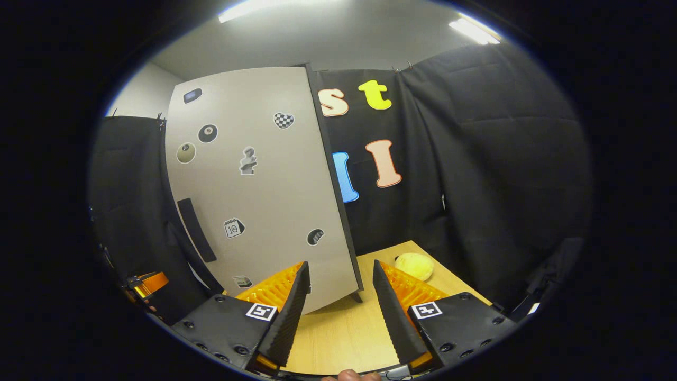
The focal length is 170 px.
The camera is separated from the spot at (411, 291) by 3.2 inches.
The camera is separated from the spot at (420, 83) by 28.8 inches.
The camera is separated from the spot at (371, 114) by 29.5 inches.
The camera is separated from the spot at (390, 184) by 32.3 inches.
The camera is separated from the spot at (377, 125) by 30.1 inches.
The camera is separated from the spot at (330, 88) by 27.1 inches.
